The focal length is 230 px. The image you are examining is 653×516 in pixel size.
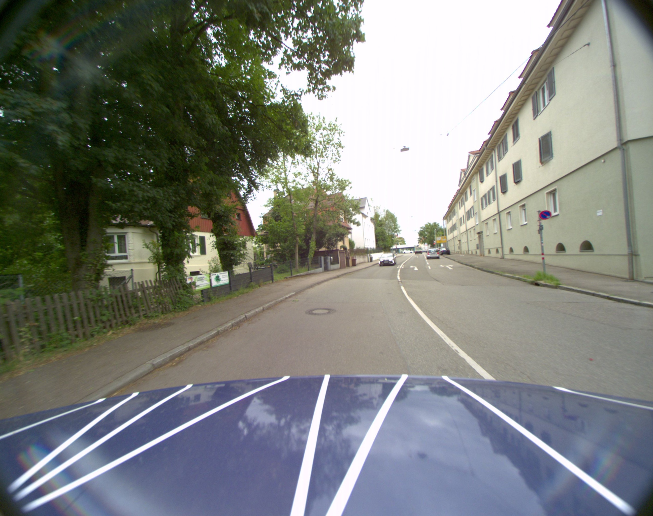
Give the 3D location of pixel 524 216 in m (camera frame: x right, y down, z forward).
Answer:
(14.14, -3.20, 16.53)

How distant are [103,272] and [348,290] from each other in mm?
8409

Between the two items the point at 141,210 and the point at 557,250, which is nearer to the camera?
the point at 141,210

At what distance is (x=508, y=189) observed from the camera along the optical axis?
18260mm

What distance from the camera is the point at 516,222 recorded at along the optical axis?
17600mm

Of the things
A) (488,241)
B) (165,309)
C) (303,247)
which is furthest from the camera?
(488,241)

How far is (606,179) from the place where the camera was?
8.91m

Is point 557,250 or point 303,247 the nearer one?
point 557,250

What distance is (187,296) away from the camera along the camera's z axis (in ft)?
22.6

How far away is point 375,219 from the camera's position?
5794cm

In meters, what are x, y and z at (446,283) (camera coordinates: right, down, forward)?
(6.20, 1.21, 12.02)

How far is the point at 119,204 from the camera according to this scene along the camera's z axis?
4.56 meters

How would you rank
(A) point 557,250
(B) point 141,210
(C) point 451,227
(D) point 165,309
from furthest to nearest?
(C) point 451,227, (A) point 557,250, (D) point 165,309, (B) point 141,210

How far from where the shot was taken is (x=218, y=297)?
844 centimetres

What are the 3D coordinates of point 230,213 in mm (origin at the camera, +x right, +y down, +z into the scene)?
(-4708, -2280, 11143)

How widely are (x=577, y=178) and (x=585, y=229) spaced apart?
7.82 ft

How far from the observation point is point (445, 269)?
19.0m

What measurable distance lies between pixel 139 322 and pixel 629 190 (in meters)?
15.5

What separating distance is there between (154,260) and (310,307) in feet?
39.6

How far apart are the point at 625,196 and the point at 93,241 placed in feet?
51.7

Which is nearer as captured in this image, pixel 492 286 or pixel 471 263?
pixel 492 286

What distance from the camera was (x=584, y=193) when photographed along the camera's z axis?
10.1 m

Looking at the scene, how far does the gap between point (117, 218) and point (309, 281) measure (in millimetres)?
9575
